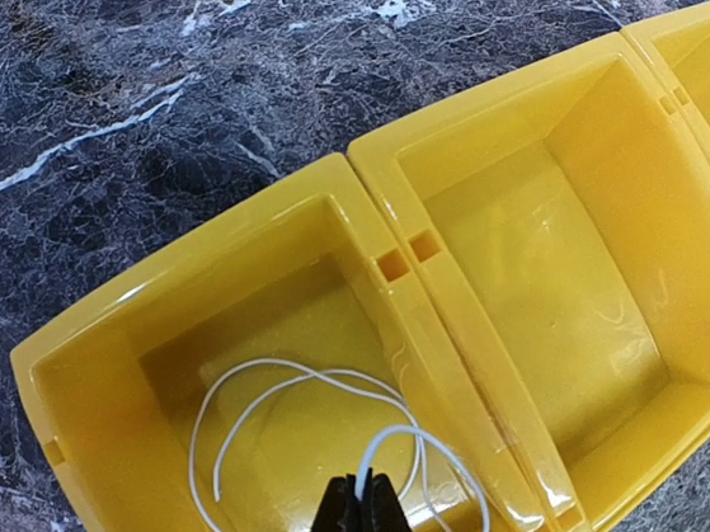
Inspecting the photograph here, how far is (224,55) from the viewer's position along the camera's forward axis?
0.207 m

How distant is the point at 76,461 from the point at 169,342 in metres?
0.084

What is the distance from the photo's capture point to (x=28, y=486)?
0.545 ft

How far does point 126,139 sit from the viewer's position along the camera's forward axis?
0.650 ft

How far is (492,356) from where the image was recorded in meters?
0.107

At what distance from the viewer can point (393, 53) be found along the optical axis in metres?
0.209

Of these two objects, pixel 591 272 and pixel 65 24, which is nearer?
pixel 591 272

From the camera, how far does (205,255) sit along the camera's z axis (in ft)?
0.355

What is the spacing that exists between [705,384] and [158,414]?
250 millimetres

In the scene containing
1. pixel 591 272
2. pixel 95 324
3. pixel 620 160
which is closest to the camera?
pixel 95 324

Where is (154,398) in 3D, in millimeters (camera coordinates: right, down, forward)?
(-88, 58, 171)

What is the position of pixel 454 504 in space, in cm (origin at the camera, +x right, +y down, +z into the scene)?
(4.4, 10.6, 17.1)

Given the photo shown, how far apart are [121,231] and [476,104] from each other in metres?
0.168

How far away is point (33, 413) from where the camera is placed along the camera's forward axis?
0.323 feet

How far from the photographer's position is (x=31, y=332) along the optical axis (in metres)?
0.181

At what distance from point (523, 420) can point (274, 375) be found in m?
0.108

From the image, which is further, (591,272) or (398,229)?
(591,272)

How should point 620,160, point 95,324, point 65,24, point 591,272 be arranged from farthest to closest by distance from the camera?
point 65,24 → point 591,272 → point 620,160 → point 95,324

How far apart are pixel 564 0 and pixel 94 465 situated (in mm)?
334

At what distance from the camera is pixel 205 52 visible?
20.7 cm

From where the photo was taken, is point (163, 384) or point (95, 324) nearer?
point (95, 324)

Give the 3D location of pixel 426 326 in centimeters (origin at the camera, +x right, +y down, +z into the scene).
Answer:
(1.8, 1.5, 10.9)

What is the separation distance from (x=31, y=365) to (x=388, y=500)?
0.105m
